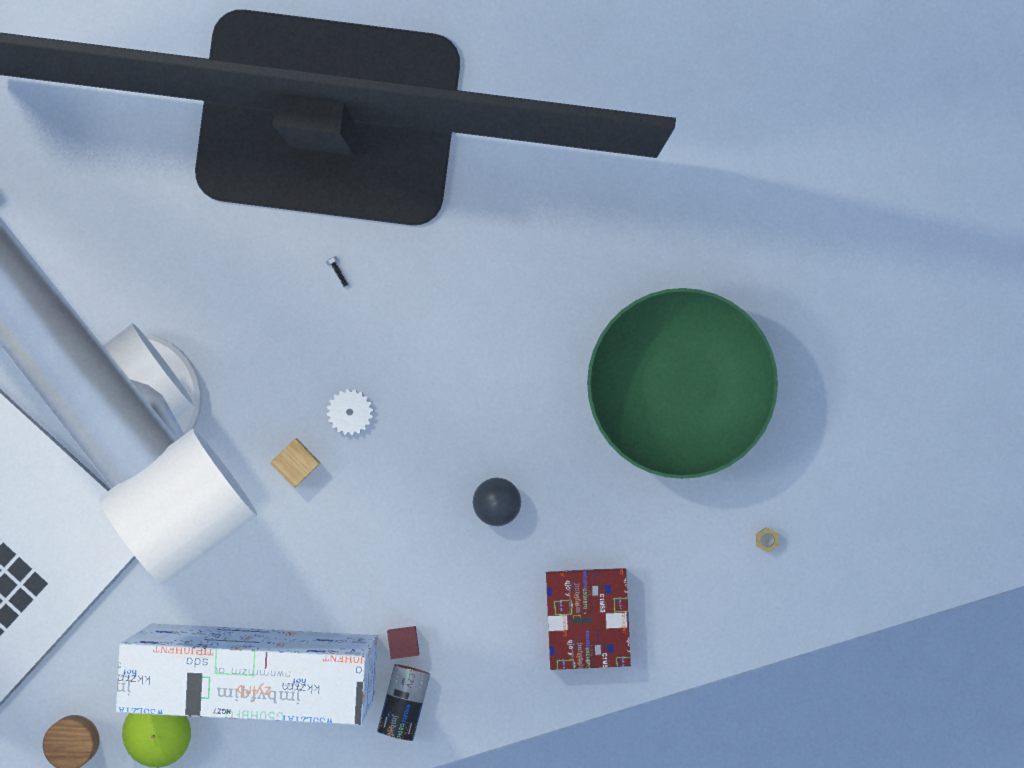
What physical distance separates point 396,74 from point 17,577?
0.553 metres

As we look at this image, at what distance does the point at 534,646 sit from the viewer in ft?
10.812

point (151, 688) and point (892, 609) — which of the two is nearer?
point (151, 688)

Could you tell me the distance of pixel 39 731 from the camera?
3295 mm

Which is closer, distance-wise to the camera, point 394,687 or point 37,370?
point 37,370

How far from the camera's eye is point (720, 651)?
10.812 ft

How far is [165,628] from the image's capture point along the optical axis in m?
3.236

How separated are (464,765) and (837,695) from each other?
0.401 m

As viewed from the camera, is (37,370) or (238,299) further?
(238,299)

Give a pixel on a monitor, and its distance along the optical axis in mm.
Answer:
[330, 117], 3017 mm

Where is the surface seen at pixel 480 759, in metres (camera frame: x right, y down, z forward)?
(-0.033, 0.397, 3.955)

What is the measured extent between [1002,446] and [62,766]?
0.869 meters

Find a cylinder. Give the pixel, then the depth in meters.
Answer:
[71, 742], 3.244 meters

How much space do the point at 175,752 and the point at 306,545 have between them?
0.215 meters

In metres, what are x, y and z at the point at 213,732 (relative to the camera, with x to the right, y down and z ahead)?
(-0.263, 0.307, 3.295)

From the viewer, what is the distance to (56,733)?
3.244 metres

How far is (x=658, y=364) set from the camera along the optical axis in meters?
3.293

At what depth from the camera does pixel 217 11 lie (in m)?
3.298

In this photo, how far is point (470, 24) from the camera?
129.84 inches
